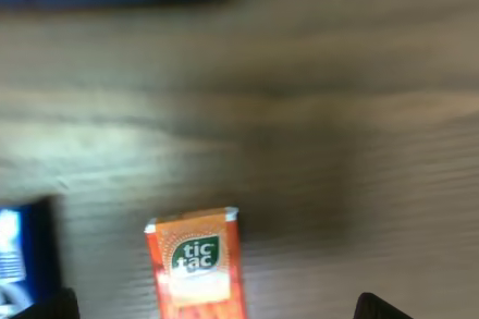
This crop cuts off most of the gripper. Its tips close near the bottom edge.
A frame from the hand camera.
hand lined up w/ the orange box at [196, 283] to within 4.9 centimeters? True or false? true
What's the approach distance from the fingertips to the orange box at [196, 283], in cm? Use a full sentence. Counting only the direction the gripper points, the orange box at [196, 283] is ahead of the jaw tips by 5.2 centimeters.
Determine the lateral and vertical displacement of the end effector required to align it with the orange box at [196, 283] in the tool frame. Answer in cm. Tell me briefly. Shift 0.8 centimeters to the left and 3.7 centimeters down.
